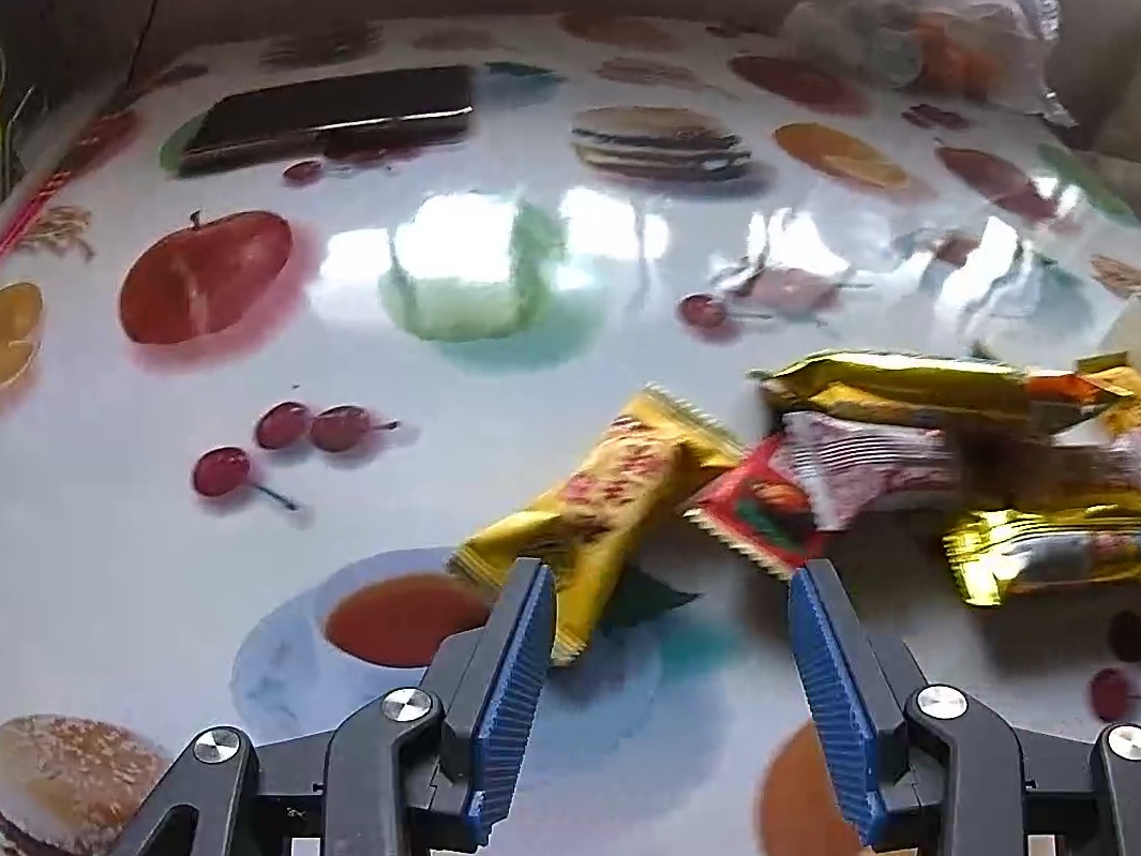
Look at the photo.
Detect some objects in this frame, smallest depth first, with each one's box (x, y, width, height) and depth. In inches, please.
1. red snack packet: [684, 433, 146, 147]; 6.7 in
2. yellow candy wrapper: [451, 386, 294, 279]; 6.8 in
3. yellow candy wrapper: [755, 351, 372, 84]; 7.5 in
4. black smartphone: [179, 66, 293, 109]; 11.5 in

